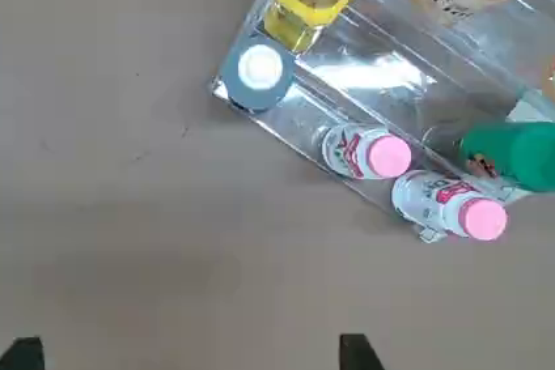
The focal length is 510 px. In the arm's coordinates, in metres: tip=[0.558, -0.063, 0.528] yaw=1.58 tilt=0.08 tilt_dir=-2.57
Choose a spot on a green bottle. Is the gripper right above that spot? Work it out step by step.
Green bottle: at (538, 156)
Going straight down, the gripper lands at: (235, 182)
Offset right in the picture ≈ 0.266 m
Offset up in the picture ≈ 0.044 m
Picture right, in the arm's axes = (cos(yaw), sin(yaw)) = (cos(1.58), sin(1.58)) = (-0.009, 1.000)
Picture up, in the arm's axes = (-sin(yaw), cos(yaw)) = (-1.000, -0.009)
Move = offset right × picture right + offset up × picture up = 0.266 × (-0.009, 1.000) + 0.044 × (-1.000, -0.009) = (-0.046, 0.266) m
New position = tip + move = (0.558, -0.063) + (-0.046, 0.266) = (0.512, 0.203) m
Length of the move = √((-0.046)² + 0.266²) = 0.270 m
Lined up (within 0.02 m)? 0.270 ≥ 0.02, so no
